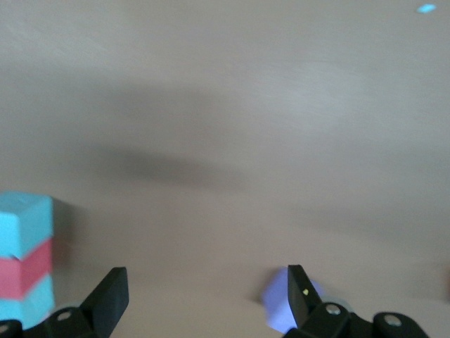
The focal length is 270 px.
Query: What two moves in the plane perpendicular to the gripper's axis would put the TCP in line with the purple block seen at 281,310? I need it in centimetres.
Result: 8.3 centimetres to the right and 14.0 centimetres down
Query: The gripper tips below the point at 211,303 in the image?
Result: no
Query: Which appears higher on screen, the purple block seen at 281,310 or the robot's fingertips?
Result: the robot's fingertips
